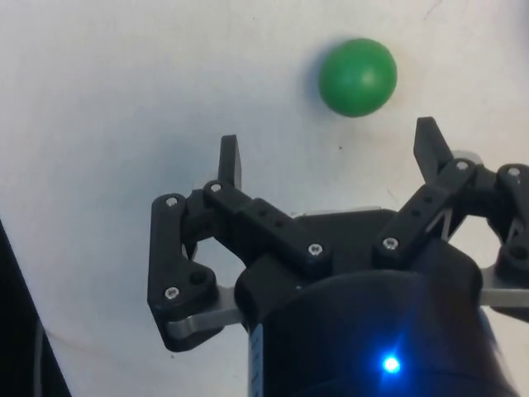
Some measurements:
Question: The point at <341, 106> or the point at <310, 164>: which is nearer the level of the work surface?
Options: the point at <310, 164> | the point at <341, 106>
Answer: the point at <310, 164>

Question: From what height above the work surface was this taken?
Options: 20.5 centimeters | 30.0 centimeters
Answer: 30.0 centimeters

